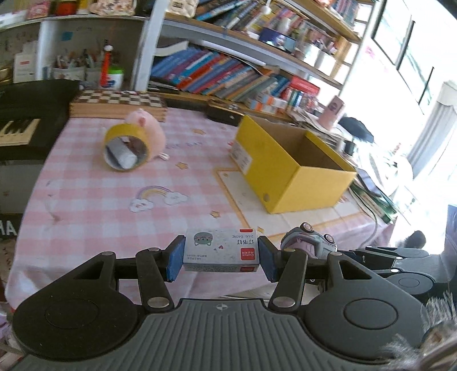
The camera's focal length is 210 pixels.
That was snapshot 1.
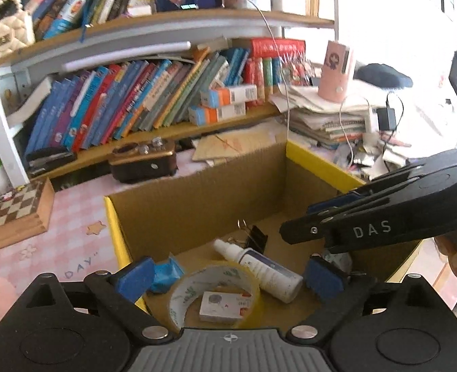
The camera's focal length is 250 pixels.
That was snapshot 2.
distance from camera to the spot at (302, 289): 10 in.
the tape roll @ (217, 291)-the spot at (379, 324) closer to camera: The spot at (379, 324).
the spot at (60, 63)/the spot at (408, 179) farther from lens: The spot at (60, 63).
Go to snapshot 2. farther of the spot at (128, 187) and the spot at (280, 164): The spot at (128, 187).
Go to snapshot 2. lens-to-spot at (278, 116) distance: 27 in.
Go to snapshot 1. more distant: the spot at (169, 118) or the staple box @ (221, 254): The spot at (169, 118).
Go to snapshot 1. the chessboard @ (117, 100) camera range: 21 in.
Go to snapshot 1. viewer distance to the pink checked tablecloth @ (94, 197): 12 in.
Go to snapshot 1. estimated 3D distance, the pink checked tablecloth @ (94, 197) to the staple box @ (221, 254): 10 in.
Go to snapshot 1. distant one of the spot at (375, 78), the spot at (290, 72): The spot at (375, 78).
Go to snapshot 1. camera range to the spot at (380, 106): 59 in.
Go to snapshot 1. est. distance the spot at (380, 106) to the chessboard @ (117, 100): 85 in.
